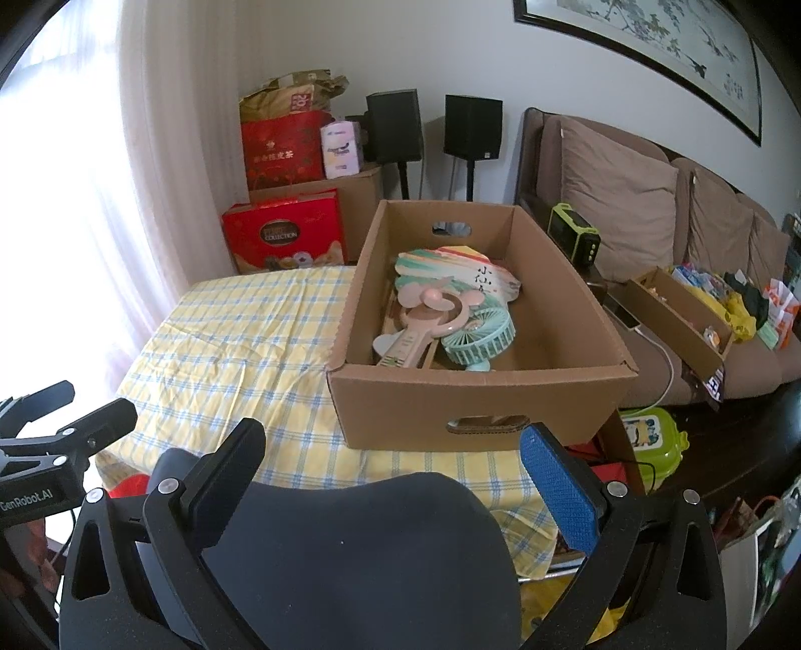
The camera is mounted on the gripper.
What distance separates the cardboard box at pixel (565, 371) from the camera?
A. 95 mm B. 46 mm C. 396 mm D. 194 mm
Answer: D. 194 mm
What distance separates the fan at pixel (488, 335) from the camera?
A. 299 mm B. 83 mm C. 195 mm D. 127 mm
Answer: A. 299 mm
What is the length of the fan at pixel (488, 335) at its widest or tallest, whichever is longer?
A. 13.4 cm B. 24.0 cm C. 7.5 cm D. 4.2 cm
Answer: C. 7.5 cm
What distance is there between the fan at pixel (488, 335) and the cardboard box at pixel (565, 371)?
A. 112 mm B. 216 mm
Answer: A. 112 mm
